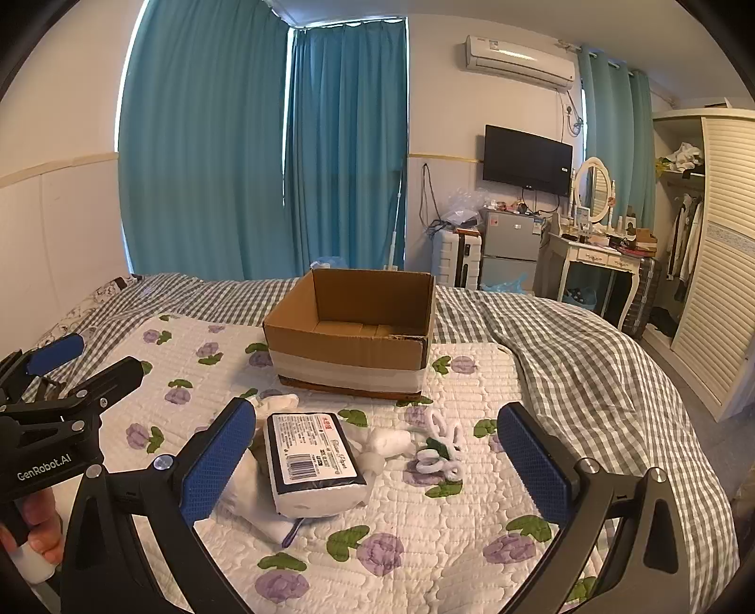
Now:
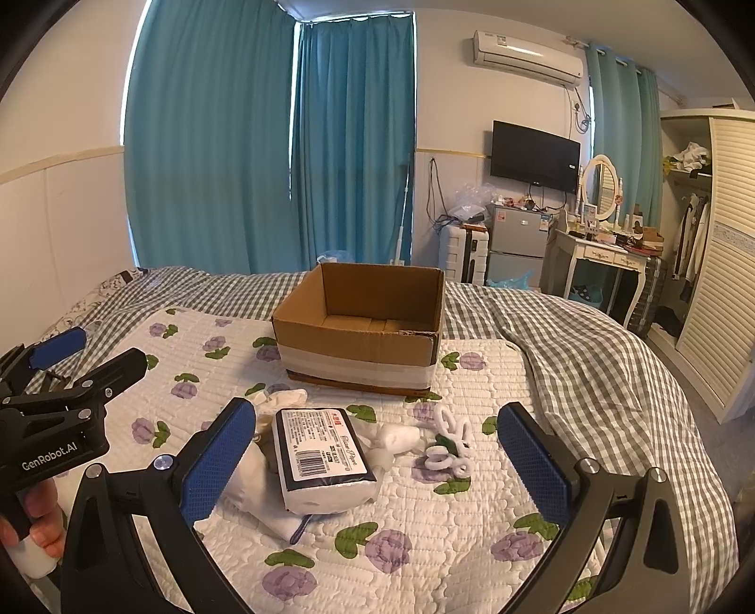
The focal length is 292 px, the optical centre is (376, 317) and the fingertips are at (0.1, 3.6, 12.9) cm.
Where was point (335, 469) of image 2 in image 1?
[325, 473]
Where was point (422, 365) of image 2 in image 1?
[412, 369]
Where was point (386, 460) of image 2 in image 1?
[377, 464]
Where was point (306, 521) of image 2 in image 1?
[297, 525]
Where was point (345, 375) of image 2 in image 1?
[336, 380]
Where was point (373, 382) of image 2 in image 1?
[364, 387]
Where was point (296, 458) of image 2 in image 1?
[287, 462]
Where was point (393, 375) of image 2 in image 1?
[384, 379]
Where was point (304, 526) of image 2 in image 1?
[296, 529]
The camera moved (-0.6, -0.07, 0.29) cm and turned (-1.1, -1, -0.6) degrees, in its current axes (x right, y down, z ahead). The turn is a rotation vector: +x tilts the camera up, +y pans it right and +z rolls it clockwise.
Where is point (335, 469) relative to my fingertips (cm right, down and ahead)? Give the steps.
Match in image 1: (325, 473)
Lens distortion: too large to triangulate
Depth ≈ 22.9 cm
Right of the camera ≈ -3.6 cm
Down from the camera ≈ 13.3 cm
From the fingertips = (right, down, depth) - fingertips = (-3.6, 13.3, 22.9) - (0.1, 3.6, 12.9) = (-3.7, 9.7, 10.0) cm
If I closed now, would that point be between the fingertips? no
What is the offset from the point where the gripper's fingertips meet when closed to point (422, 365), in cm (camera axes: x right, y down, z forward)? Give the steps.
Match in image 1: (412, 369)
Lens distortion: small
Without the rotation = (412, 369) rotated by (1.1, 1, 0.6) degrees = (417, 364)
Parallax in x = 417 - 422 = -5 px, too small to triangulate
Depth ≈ 35.6 cm
Right of the camera ≈ 5.8 cm
Down from the camera ≈ 6.0 cm
From the fingertips = (right, down, depth) - fingertips = (5.8, 6.0, 35.6) - (0.1, 3.6, 12.9) = (5.7, 2.4, 22.7) cm
If I closed now, would that point be between the fingertips? no
